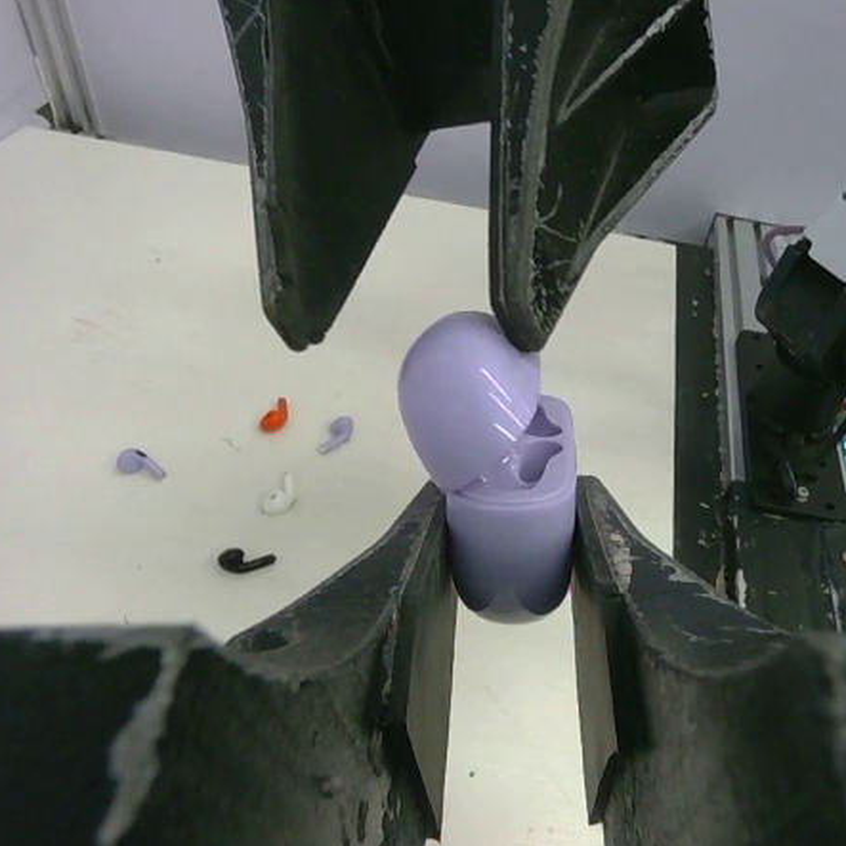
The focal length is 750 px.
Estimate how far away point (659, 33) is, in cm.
14.5
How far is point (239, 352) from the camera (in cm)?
57.4
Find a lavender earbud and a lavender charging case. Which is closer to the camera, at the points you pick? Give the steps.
Lavender earbud: pixel (134, 461), depth ≈ 48.2 cm
Lavender charging case: pixel (495, 444), depth ≈ 11.1 cm
Comparison: 11.1 < 48.2
Closer: lavender charging case
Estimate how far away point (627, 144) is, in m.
0.150
